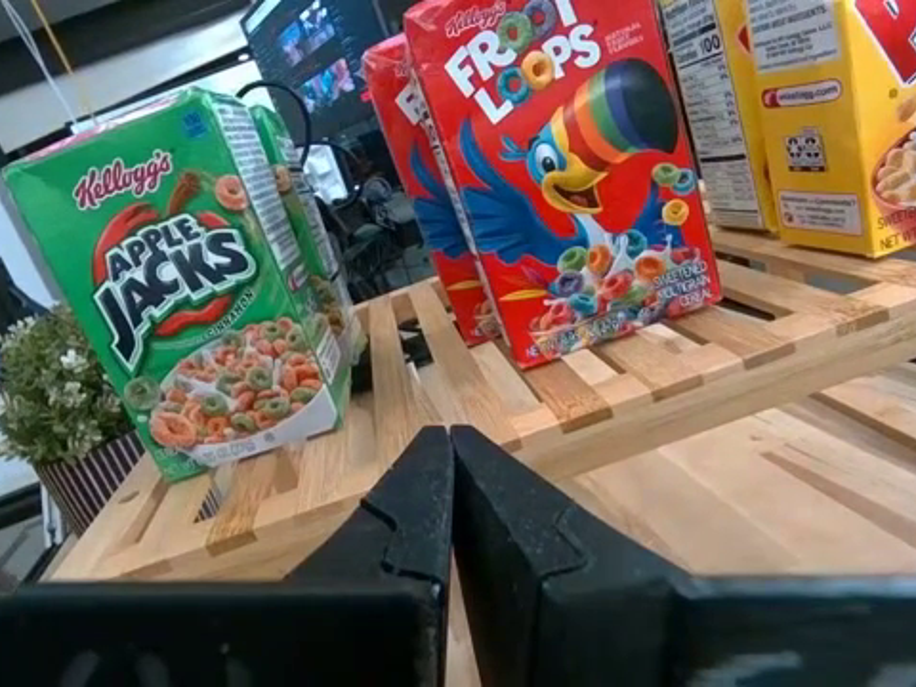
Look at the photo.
**Which border of the image, left or right, is farther from the potted plant? Answer in JSON.**
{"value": "right"}

**If you ran np.fliplr on the photo, which side would the green box at 147,201 appear on, right or left? Answer in JSON.**
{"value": "right"}

